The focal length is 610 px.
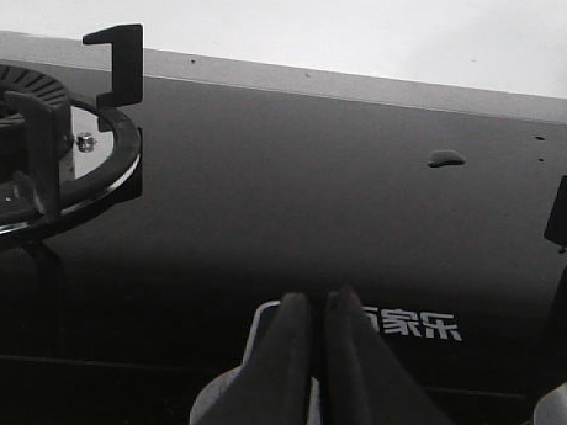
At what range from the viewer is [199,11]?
0.527m

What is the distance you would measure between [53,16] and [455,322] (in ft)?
1.468

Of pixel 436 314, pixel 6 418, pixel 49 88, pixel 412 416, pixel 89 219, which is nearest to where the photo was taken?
pixel 412 416

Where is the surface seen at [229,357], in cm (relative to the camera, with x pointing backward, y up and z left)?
(-21.5, -5.0, 1.8)

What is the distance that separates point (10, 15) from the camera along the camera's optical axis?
0.532m

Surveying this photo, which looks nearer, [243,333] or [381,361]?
[381,361]

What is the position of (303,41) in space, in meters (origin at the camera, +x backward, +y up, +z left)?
(-0.539, 0.155, -0.018)

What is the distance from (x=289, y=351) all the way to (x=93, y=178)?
0.234 metres

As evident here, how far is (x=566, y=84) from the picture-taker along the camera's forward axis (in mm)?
553

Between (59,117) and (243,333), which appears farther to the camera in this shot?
(59,117)

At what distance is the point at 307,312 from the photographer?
9.9 cm

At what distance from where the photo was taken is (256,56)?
54.6 centimetres

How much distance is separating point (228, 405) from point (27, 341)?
165 millimetres

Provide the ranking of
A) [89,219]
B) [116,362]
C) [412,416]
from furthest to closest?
[89,219] > [116,362] > [412,416]

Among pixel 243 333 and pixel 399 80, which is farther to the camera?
pixel 399 80

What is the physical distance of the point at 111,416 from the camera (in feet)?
0.627

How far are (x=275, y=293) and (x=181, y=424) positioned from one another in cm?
7.2

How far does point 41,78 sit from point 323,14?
0.270 metres

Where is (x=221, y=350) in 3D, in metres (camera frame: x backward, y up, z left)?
(-0.218, -0.048, 0.021)

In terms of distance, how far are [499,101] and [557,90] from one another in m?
0.075

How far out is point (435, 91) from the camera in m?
0.533

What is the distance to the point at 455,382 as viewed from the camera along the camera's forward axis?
0.214 m

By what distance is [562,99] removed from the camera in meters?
0.555
